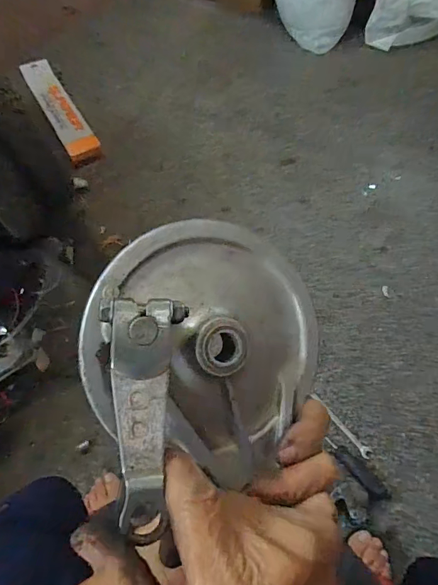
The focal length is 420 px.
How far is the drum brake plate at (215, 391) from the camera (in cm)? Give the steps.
Edges: (145, 232), (145, 532)
Real span parallel to the image plane ≈ 16.2 cm
Span in the image = 532 - 232 = 300 px
Depth = focal length × real span / span in the image = 420 × 16.2 / 300 = 22.7 cm
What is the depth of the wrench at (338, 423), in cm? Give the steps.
Edges: (315, 393), (370, 457)
Real span parallel to the image plane ≈ 14.8 cm
Span in the image = √((370 - 315)² + (457 - 393)²) = 84 px
Depth = focal length × real span / span in the image = 420 × 14.8 / 84 = 74.0 cm
